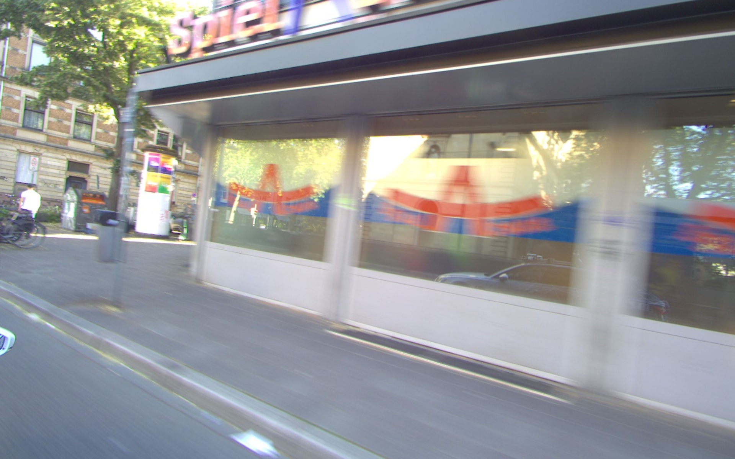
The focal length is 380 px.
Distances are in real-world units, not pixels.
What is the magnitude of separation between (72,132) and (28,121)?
2.51m

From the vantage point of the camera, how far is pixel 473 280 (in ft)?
15.2

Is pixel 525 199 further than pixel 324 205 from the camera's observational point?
No

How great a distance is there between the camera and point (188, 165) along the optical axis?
33.2m

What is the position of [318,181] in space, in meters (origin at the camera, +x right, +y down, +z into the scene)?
(-0.79, -0.87, 5.86)

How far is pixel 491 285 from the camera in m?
4.49

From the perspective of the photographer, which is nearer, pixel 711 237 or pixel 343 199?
pixel 711 237

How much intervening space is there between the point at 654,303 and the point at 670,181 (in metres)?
1.16

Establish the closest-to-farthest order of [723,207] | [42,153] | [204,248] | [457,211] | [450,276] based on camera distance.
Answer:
[723,207], [457,211], [450,276], [204,248], [42,153]

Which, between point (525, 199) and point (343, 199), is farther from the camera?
point (343, 199)

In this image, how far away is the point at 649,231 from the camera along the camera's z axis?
12.3ft

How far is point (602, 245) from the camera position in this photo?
3.85 metres

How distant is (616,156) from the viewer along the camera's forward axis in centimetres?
385

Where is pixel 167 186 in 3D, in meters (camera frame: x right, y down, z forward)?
(-9.38, -2.39, 17.53)

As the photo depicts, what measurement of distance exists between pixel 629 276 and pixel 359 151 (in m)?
3.56

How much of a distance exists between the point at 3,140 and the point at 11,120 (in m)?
1.42

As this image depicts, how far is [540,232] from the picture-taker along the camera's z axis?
423 cm

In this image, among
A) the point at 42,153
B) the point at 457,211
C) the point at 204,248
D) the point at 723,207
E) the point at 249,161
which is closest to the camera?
the point at 723,207

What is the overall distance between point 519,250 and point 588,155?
121 centimetres

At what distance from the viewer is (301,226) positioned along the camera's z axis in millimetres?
10377

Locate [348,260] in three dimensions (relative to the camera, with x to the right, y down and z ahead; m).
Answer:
(-0.31, 0.29, 5.48)

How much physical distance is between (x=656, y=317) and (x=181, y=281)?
7.55m

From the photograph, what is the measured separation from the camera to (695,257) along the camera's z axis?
11.6 ft
